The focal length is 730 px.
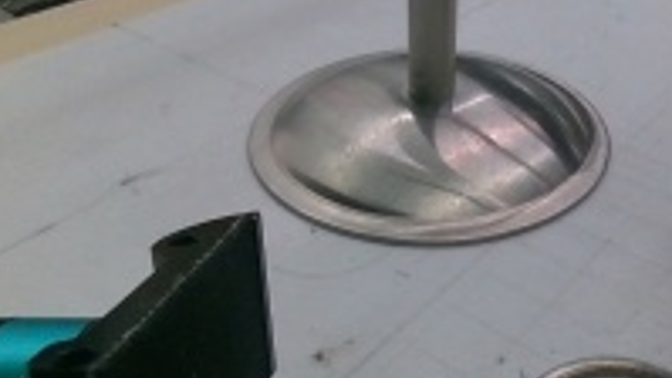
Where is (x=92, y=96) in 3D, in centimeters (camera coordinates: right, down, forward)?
(-10.4, -4.0, 34.9)

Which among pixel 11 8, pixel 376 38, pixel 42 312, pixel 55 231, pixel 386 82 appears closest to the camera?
pixel 42 312

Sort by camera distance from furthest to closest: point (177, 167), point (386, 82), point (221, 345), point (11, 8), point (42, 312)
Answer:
point (11, 8) → point (386, 82) → point (177, 167) → point (42, 312) → point (221, 345)

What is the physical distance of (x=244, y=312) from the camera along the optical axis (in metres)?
0.10

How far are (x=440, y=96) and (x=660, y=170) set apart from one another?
9.4 cm

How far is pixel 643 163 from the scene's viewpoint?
0.28 m

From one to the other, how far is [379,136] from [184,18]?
6.76 inches

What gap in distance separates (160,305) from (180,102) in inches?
10.71

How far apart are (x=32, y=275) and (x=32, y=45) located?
0.22 meters

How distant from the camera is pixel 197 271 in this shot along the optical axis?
0.09 m

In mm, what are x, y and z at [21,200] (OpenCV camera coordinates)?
(-109, 5, 287)

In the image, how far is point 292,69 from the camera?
0.36 m

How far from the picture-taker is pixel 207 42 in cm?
39.2

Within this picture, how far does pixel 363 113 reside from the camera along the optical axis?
12.36 inches

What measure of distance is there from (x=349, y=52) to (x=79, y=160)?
5.50 inches

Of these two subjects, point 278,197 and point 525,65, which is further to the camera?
point 525,65

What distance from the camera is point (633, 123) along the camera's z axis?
31.0 centimetres

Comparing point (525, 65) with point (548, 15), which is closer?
point (525, 65)

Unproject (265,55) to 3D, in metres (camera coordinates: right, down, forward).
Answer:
(-0.033, -0.066, 0.378)

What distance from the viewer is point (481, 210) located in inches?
10.22

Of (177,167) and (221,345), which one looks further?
(177,167)

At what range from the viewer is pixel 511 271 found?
235mm
